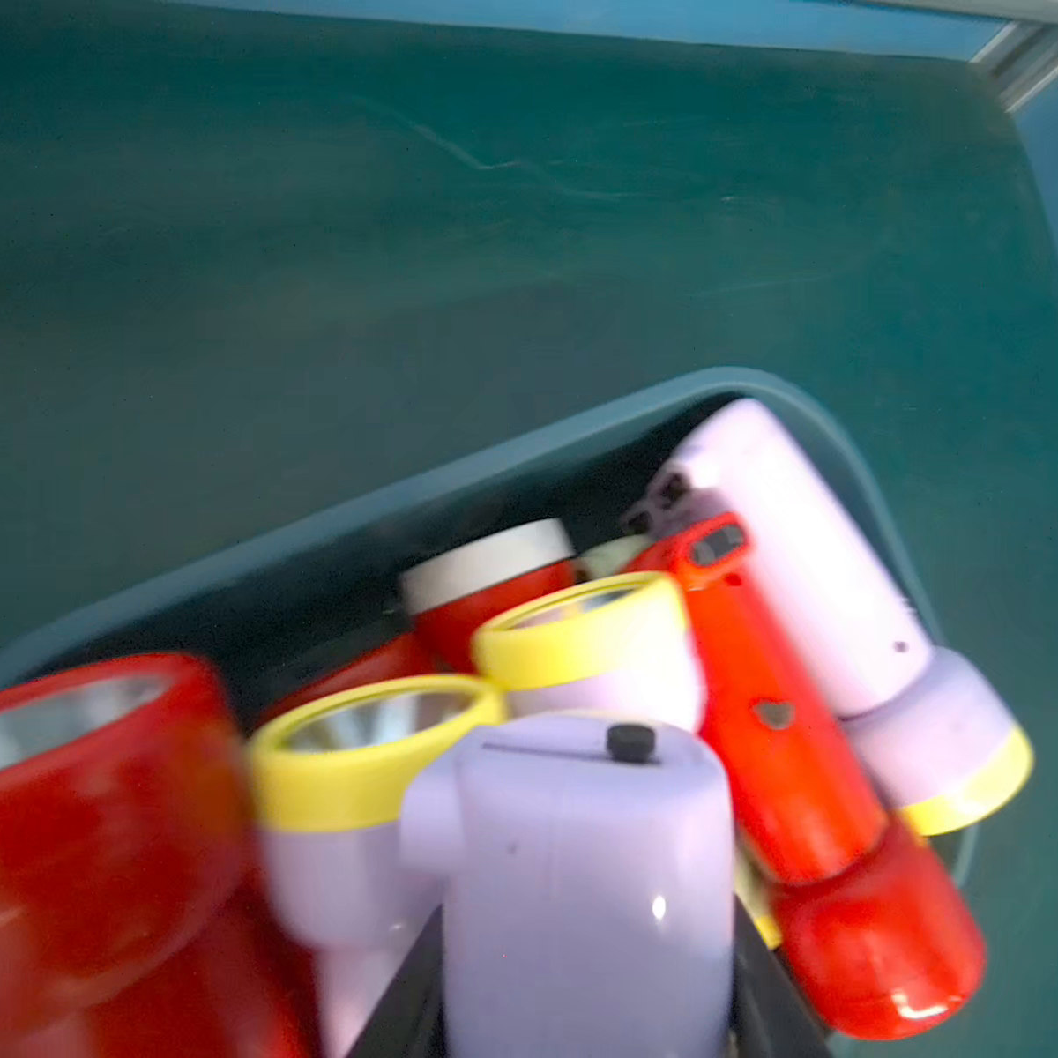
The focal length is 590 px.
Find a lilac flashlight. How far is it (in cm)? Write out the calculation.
Location: (577, 853)
Endpoints: (443, 886), (733, 886)
Apparent size = 733 − 443 = 290 px
Actual size ≈ 3.4 cm
Depth = focal length × actual size / apparent size = 590 × 3.4 / 290 = 6.9 cm
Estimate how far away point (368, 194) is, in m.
0.20
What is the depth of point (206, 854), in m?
0.09
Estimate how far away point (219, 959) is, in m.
0.10
